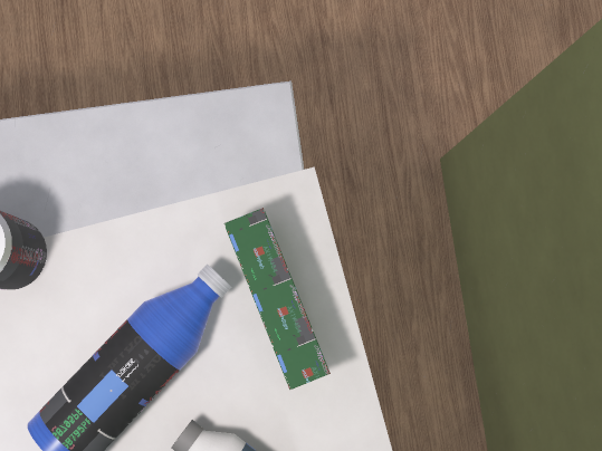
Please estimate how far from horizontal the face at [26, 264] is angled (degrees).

90 deg

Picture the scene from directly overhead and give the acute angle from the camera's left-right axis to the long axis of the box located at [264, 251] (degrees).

68 deg

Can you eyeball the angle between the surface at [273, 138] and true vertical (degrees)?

90 deg

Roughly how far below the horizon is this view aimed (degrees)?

84 deg

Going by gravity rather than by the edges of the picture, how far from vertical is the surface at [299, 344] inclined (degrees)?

90 deg

